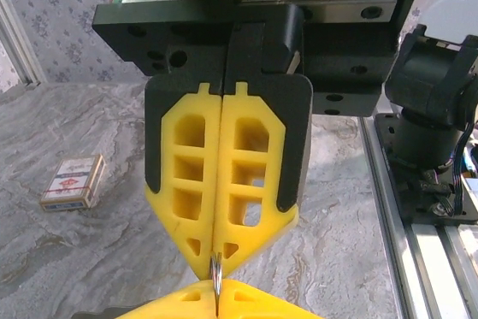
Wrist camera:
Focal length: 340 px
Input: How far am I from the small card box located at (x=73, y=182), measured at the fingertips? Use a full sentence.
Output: The gap between the jaw tips and the small card box is about 37.4 cm.
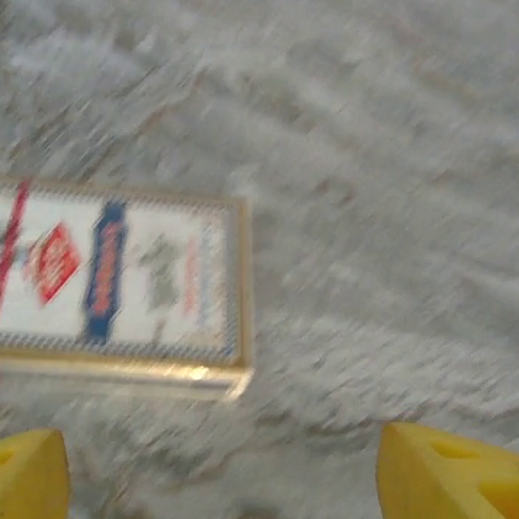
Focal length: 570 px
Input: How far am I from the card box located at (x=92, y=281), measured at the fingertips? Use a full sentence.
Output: The gap between the jaw tips and the card box is about 7.9 cm.
